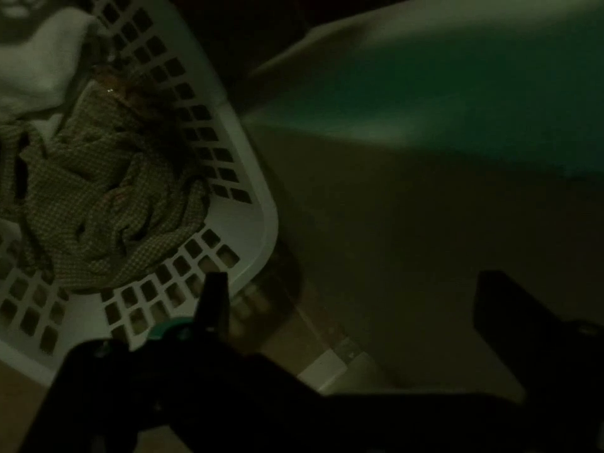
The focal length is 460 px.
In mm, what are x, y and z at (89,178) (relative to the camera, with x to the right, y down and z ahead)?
(-318, -71, 670)

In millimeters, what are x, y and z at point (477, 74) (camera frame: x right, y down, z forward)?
(117, -102, 319)

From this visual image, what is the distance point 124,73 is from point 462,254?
0.56 metres

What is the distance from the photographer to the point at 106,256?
0.71m

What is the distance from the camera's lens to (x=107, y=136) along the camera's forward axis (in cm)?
65.1

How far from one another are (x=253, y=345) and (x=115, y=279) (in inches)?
14.11

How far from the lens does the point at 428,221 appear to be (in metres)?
0.34

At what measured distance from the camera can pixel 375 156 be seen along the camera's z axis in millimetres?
342

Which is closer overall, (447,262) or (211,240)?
(447,262)

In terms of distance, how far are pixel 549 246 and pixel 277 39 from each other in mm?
680

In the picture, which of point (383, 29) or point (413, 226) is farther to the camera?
point (383, 29)

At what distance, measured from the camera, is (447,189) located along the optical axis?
29.0 centimetres

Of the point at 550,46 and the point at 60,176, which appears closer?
the point at 550,46

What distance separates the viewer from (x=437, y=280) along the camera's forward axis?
40.1 centimetres

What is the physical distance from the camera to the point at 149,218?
0.72 metres

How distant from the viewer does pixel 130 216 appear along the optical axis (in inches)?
27.74

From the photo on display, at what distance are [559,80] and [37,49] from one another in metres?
0.61

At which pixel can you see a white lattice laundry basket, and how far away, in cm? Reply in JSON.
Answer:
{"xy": [267, 226], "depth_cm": 63.8}
